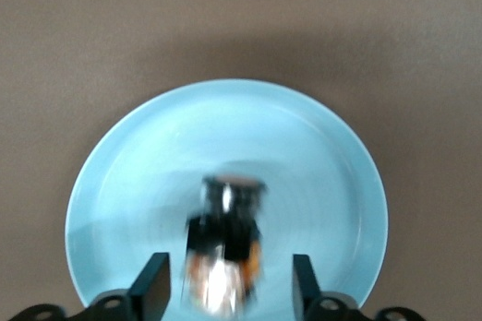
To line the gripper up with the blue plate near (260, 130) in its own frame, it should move 2cm right and 7cm up.
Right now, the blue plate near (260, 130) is 8cm from the gripper tips.
